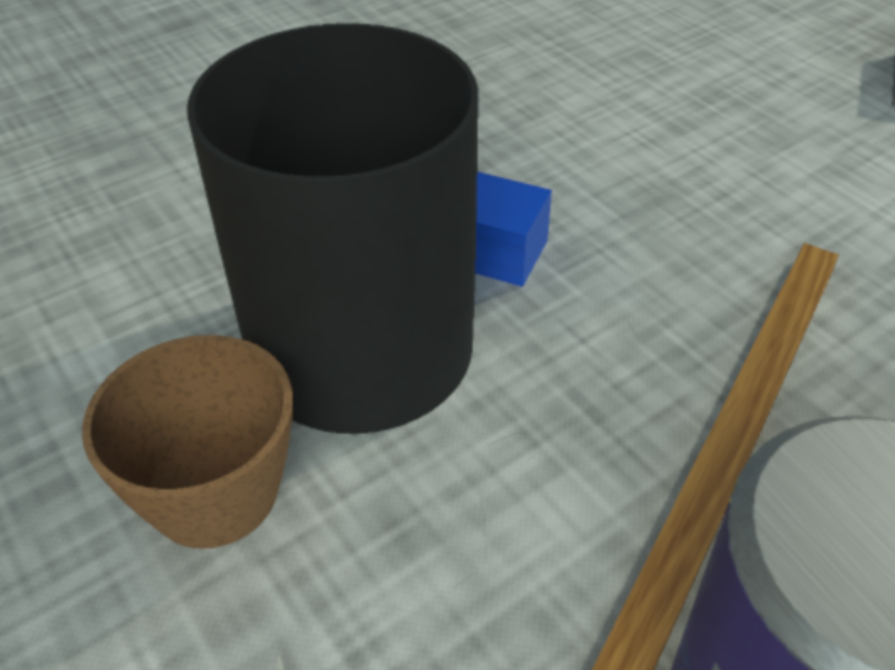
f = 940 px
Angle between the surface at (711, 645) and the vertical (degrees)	0°
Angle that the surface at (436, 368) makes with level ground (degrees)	89°
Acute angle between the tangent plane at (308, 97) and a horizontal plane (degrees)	90°
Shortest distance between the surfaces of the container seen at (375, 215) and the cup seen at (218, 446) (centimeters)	0.6 cm
